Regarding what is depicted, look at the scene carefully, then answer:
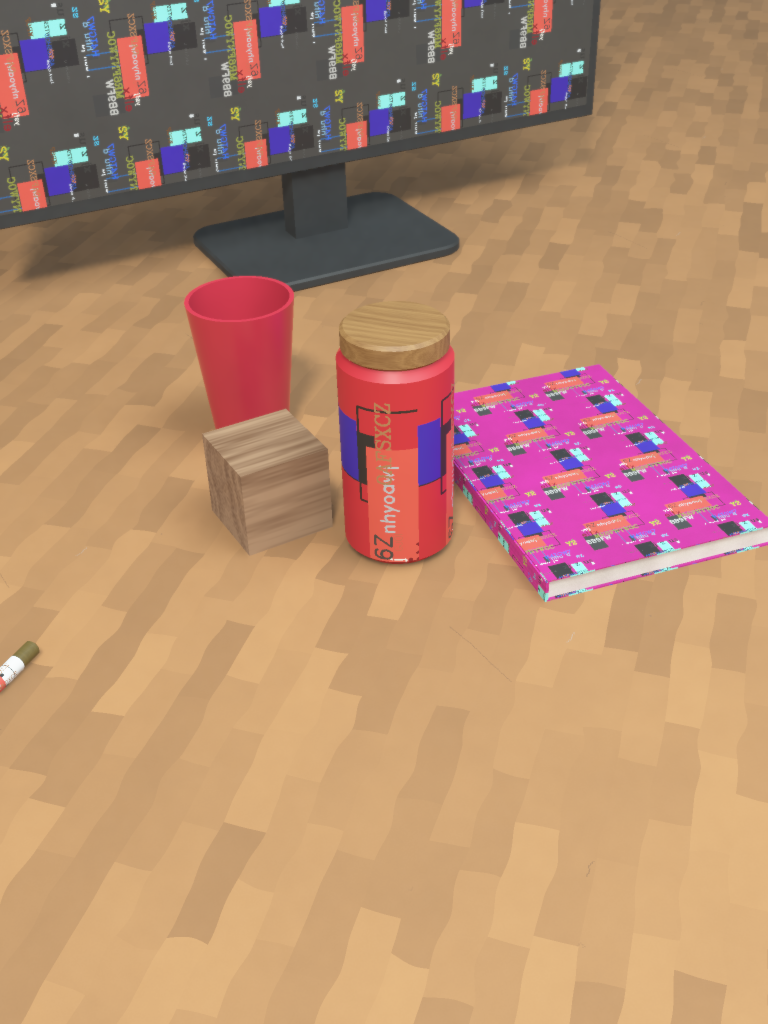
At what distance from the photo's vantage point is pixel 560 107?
117.1 centimetres

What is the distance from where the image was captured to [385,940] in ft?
1.635

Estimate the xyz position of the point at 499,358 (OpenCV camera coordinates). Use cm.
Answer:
(9.1, -12.1, 92.9)

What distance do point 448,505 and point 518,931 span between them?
27.4cm

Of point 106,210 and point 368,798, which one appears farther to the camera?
point 106,210

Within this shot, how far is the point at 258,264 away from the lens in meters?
1.070

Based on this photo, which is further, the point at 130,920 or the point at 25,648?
the point at 25,648

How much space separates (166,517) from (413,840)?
30.6cm

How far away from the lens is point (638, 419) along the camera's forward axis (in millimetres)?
817

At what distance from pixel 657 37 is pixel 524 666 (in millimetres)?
1416

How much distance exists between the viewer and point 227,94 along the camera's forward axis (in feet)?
3.302

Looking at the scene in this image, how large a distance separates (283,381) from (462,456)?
134mm

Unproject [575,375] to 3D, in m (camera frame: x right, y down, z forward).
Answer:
(0.142, -0.101, 0.872)

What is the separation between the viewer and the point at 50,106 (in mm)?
944

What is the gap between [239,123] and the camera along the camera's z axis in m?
1.024

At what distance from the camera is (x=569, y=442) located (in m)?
0.795

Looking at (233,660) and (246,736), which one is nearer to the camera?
(246,736)
